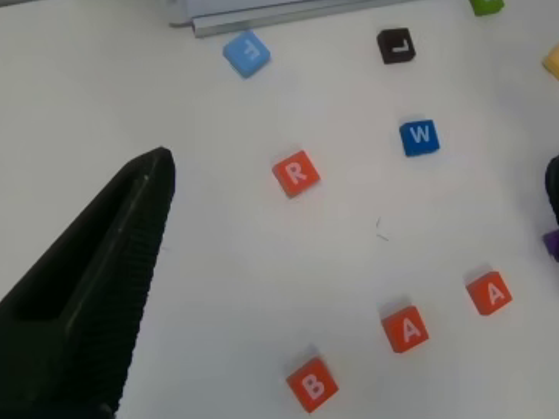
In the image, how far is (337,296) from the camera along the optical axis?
42.3 centimetres

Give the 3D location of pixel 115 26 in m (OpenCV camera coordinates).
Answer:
(-0.140, -0.158, 0.430)

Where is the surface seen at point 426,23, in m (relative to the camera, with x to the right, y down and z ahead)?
(0.153, -0.193, 0.495)

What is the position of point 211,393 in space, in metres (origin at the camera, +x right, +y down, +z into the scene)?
(-0.051, 0.140, 0.389)

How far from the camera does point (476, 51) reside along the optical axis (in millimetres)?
501

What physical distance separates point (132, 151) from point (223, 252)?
0.111 metres

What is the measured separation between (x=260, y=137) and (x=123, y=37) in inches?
5.70

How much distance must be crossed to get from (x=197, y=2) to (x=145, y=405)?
12.72 inches

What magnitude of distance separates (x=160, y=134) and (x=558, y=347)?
41.3cm

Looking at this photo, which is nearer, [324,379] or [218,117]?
[324,379]

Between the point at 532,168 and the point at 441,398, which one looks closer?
the point at 441,398

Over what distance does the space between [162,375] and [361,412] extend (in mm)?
162

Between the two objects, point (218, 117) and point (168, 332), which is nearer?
point (168, 332)

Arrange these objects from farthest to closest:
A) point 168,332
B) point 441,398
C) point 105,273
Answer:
point 441,398 > point 168,332 > point 105,273

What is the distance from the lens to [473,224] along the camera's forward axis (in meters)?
0.462

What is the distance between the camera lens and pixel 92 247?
9.2cm

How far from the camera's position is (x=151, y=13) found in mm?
439

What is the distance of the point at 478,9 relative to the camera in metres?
0.504

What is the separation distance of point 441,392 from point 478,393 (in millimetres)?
36

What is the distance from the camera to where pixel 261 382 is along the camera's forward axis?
1.305ft

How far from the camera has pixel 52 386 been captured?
0.071m

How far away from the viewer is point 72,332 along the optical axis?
77mm

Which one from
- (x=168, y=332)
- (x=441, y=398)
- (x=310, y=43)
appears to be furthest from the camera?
(x=310, y=43)
